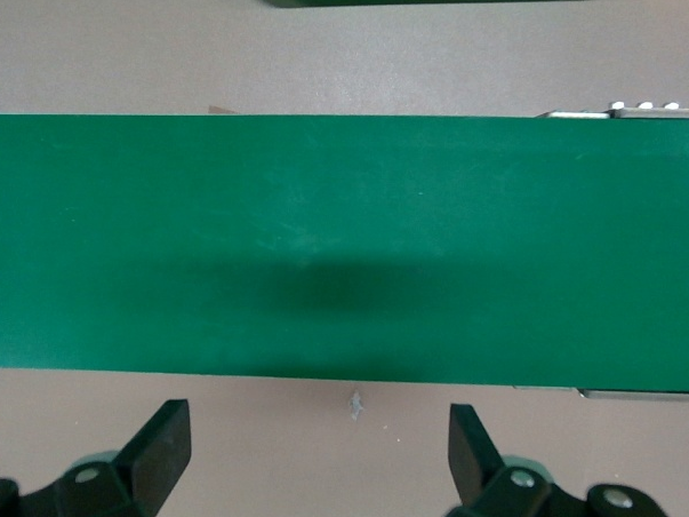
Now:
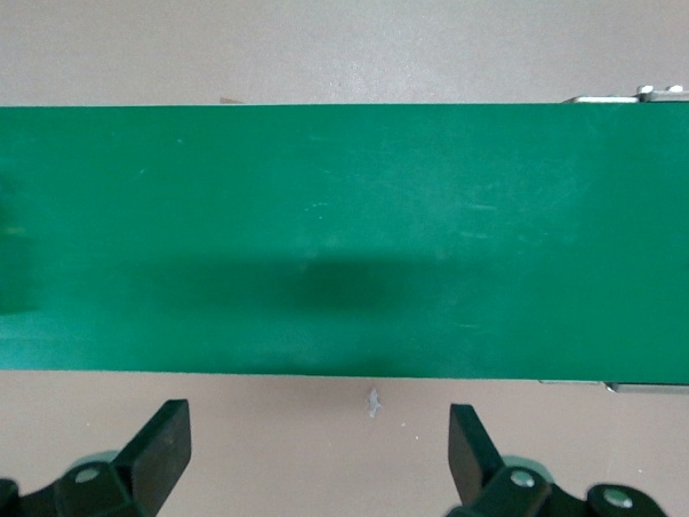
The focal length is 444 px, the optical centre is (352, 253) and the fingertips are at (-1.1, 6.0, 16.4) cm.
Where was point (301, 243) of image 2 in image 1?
[298, 247]
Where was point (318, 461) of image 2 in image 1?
[303, 462]
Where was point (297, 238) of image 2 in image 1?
[293, 241]
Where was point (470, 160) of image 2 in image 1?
[454, 169]
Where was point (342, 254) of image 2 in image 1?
[339, 258]
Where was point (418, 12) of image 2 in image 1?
[402, 25]
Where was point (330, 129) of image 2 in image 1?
[314, 140]
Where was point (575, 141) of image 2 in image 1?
[549, 154]
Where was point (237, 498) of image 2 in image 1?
[229, 497]
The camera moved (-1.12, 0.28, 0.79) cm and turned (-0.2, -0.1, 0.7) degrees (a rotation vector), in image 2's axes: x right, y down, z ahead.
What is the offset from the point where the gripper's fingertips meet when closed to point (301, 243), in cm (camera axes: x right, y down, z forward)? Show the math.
Same point in image 1: (298, 247)
Lens distortion: small
With the camera's turn undone = (298, 247) rotated by (0.2, 0.1, -0.7) degrees = (299, 246)
Disparity in y = 246 − 243 = 3 px, too small to triangulate
Depth by eye ≈ 24.0 cm
Right of the camera = (x − centre x) × depth ÷ focal length = (301 − 352) × 24.0 ÷ 444 = -2.8 cm
Down from the camera = (y − centre y) × depth ÷ focal length = (243 − 253) × 24.0 ÷ 444 = -0.5 cm
Offset = (right, down, depth) − fingertips = (-2.8, -0.5, 24.0) − (-1.1, 6.0, 16.4) = (-1.7, -6.5, 7.6) cm
If I closed now, would that point be between the fingertips? no
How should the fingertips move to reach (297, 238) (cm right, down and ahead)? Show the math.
Same point in image 1: (293, 241)
Lens distortion: small
With the camera's turn undone = (293, 241) rotated by (0.2, 0.1, -0.7) degrees = (294, 240)
Disparity in x = 294 − 297 = -3 px, too small to triangulate
Depth by eye ≈ 23.9 cm
Right of the camera = (x − centre x) × depth ÷ focal length = (297 − 352) × 23.9 ÷ 444 = -3.0 cm
Down from the camera = (y − centre y) × depth ÷ focal length = (238 − 253) × 23.9 ÷ 444 = -0.8 cm
Offset = (right, down, depth) − fingertips = (-3.0, -0.8, 23.9) − (-1.1, 6.0, 16.4) = (-1.9, -6.8, 7.5) cm
If I closed now, would that point be between the fingertips? no
